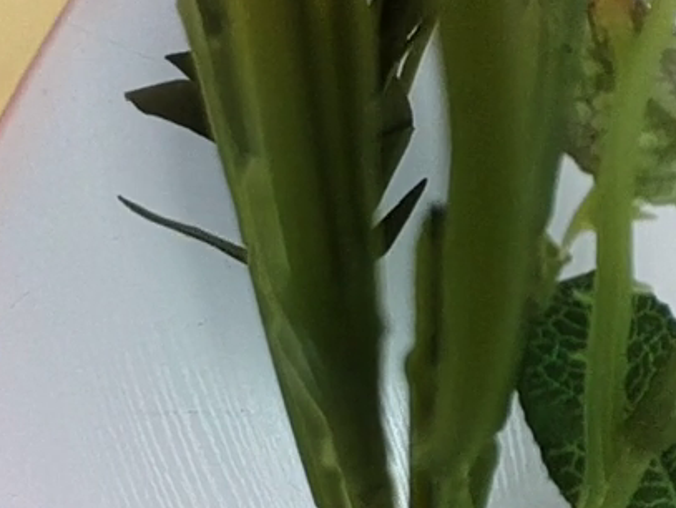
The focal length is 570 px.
[request] What's the camera's distance to the surface at (110, 42), in inches? Use a full sentence.
[reply] In this image, the depth of the surface at (110, 42) is roughly 8.9 in.
[request] Work out how far the surface at (173, 409) is from the camera's viewpoint. Answer in inches. Use a full sentence.
[reply] As far as I can tell, the surface at (173, 409) is 9.3 in from the camera.
[request] How far away does the surface at (95, 488) sit from the point where this was shot, in inches? Use a full sentence.
[reply] Measured from the camera, the surface at (95, 488) is 9.4 in away.
[request] Measure the straight-line distance from the surface at (268, 454) to the surface at (173, 409). Answer in inches. Use a full sentence.
[reply] The estimated distance from the surface at (173, 409) to the surface at (268, 454) is 1.8 in.
[request] How much distance separates the camera from the surface at (39, 372), in inches? Use a full sentence.
[reply] The range from the camera to the surface at (39, 372) is 9.3 in.
[request] Checking: how far is the surface at (110, 42) from the surface at (95, 488), in inches? Use a full sentence.
[reply] The surface at (95, 488) lies at a distance from the surface at (110, 42) of about 7.9 in.
[request] What distance is the surface at (135, 229) from the camera at, in inches? Use a full sentence.
[reply] The distance between the lens and the surface at (135, 229) is 9.1 in.
